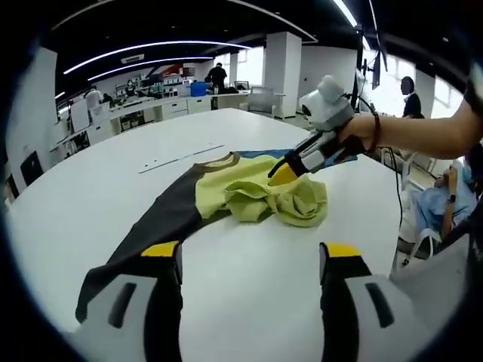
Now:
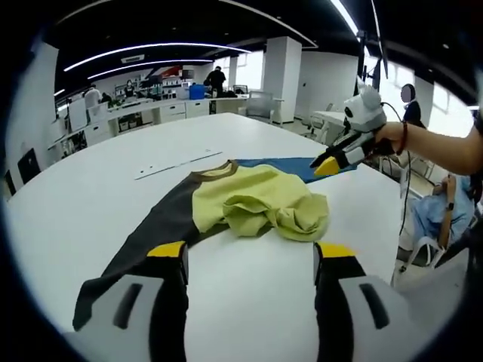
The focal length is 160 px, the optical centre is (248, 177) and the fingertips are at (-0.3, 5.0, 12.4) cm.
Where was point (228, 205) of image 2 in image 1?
[229, 191]
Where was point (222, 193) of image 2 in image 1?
[224, 182]
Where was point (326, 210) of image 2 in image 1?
[325, 196]
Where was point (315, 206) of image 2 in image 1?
[314, 192]
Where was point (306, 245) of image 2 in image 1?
[306, 231]
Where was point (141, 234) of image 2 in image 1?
[146, 223]
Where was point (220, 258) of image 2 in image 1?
[223, 244]
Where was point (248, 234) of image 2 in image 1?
[249, 220]
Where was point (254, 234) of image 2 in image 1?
[255, 219]
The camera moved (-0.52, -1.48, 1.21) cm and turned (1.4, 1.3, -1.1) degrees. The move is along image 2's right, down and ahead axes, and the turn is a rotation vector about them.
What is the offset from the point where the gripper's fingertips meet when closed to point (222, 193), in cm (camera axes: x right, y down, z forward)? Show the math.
Match in image 1: (224, 182)
Lens distortion: small
Corrected for the turn = (224, 182) rotated by (-1.4, -1.3, 1.1) degrees = (220, 185)
Parallax in y = 185 - 193 = -8 px, too small to triangulate
Depth: about 33.0 cm
Right of the camera: about -5.6 cm
Down from the camera: about 3.2 cm
Offset = (right, down, depth) - fingertips = (-5.6, 3.2, 33.0) - (-0.3, 5.0, 12.4) = (-5.3, -1.8, 20.6) cm
Between the fingers? no
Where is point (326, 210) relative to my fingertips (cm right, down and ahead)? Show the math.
Match in image 1: (325, 196)
Lens distortion: small
Corrected for the turn = (325, 196) rotated by (-1.4, -1.3, 1.1) degrees = (320, 201)
Parallax in y = 201 - 210 = -9 px, too small to triangulate
Depth: about 28.7 cm
Right of the camera: about 15.5 cm
Down from the camera: about 6.4 cm
Offset = (right, down, depth) - fingertips = (15.5, 6.4, 28.7) - (-0.3, 5.0, 12.4) = (15.8, 1.4, 16.3) cm
Between the fingers? no
